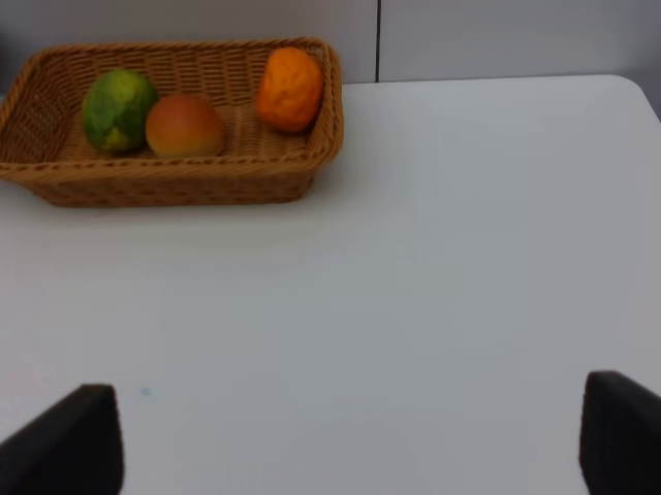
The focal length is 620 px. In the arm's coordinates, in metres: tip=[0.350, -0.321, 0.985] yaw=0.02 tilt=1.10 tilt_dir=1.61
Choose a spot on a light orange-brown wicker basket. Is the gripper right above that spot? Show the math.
Light orange-brown wicker basket: at (264, 165)
Spot straight below the gripper: below the image
Gap right in the image ≈ -0.063 m
Gap up in the image ≈ 0.311 m
Image right, in the arm's axes = (cos(yaw), sin(yaw)) = (cos(0.02), sin(0.02)) = (1.000, 0.020)
Image up, in the arm's axes = (-sin(yaw), cos(yaw)) = (-0.020, 1.000)
Move = gap right * image right + gap up * image up = -0.063 * (1.000, 0.020) + 0.311 * (-0.020, 1.000) = (-0.069, 0.310) m
New position = tip + move = (0.350, -0.321) + (-0.069, 0.310) = (0.281, -0.011) m
Length of the move = sqrt((-0.069)^2 + 0.310^2) = 0.318 m
Lined up (within 0.02 m)? 0.318 >= 0.02, so no
